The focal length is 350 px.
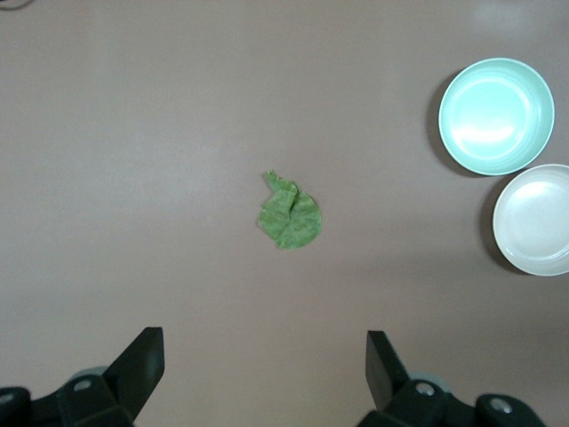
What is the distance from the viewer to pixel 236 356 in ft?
2.153

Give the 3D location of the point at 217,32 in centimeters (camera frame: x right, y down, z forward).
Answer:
(-12.5, -33.0, 61.1)

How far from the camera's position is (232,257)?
642 mm

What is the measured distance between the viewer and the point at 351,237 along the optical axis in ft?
2.087

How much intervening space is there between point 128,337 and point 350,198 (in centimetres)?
49.8

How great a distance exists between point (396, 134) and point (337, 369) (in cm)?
45.3

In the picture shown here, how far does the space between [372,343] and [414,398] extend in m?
0.038

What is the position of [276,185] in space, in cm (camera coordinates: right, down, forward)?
(-1.9, -5.7, 62.1)

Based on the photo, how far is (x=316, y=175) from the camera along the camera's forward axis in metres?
0.629

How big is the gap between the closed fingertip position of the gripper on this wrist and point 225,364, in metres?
0.551

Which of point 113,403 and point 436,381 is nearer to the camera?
point 113,403

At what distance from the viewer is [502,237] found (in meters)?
0.617

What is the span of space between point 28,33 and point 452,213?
0.833 metres

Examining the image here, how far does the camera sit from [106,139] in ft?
2.061

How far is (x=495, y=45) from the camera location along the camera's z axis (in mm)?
608

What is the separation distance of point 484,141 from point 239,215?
46.2 centimetres

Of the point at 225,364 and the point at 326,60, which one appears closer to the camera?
the point at 326,60

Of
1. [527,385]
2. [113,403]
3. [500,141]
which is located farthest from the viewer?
[527,385]

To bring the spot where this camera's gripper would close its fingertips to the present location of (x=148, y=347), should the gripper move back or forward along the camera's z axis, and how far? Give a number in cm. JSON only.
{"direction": "back", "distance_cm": 2.7}

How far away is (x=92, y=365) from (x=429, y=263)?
67.2 cm

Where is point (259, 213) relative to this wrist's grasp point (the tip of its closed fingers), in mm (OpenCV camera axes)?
(-41, -68, 471)

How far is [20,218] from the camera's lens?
641 mm

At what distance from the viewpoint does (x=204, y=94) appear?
0.620 meters

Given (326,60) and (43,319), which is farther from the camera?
(43,319)

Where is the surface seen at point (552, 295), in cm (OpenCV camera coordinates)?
(49.6, 14.7, 63.8)

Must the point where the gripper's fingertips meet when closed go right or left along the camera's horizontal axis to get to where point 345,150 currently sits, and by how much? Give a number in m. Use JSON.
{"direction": "right", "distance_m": 0.116}

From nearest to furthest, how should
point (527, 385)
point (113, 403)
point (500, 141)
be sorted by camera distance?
point (113, 403) < point (500, 141) < point (527, 385)
